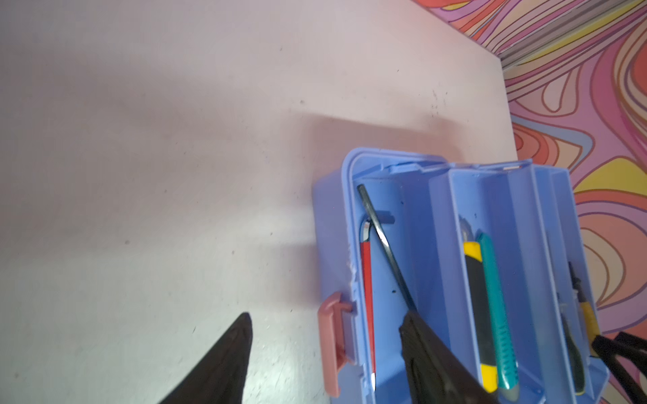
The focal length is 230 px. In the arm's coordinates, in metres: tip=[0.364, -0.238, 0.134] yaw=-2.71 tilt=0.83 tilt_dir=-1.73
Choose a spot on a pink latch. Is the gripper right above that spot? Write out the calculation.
Pink latch: at (331, 326)
Going straight down, the gripper lands at: (250, 285)
Error right in the image ≈ 0.035 m
Error up in the image ≈ -0.016 m
Image right, in the arm's axes = (cos(yaw), sin(yaw)) = (cos(-2.71), sin(-2.71)) = (-0.908, -0.418)
Image up, in the arm's axes = (-sin(yaw), cos(yaw)) = (0.418, -0.908)
Move = error right × image right + error up × image up = 0.035 × (-0.908, -0.418) + (-0.016) × (0.418, -0.908) = (-0.038, 0.000) m
New position = tip + move = (0.364, -0.238) + (-0.038, 0.000) = (0.326, -0.238) m
Length of the move = √((-0.038)² + 0.000²) = 0.038 m
Lined up (within 0.02 m)? 0.038 ≥ 0.02, so no
